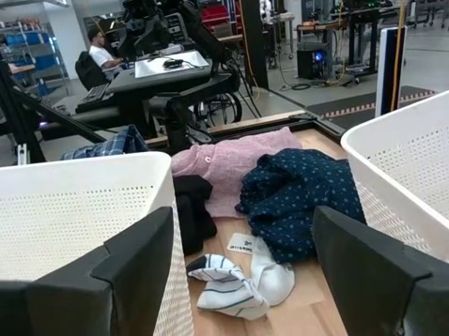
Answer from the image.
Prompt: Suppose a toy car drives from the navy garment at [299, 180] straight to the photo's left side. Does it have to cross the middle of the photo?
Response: yes

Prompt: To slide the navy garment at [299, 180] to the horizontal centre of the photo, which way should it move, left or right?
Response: left

